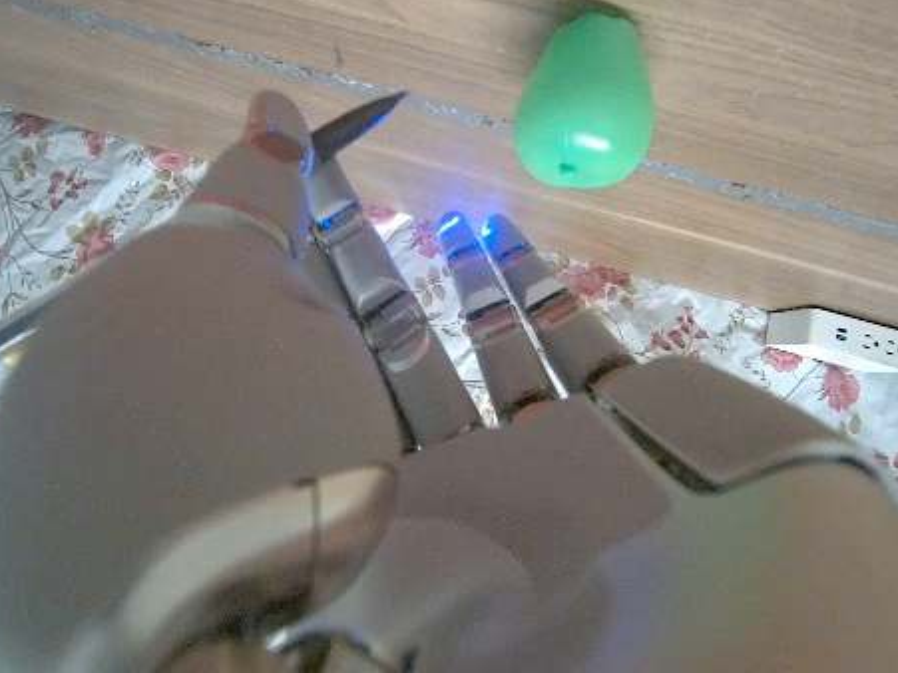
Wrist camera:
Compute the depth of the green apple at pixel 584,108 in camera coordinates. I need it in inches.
roughly 8.1 inches

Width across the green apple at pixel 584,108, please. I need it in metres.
roughly 0.062 metres

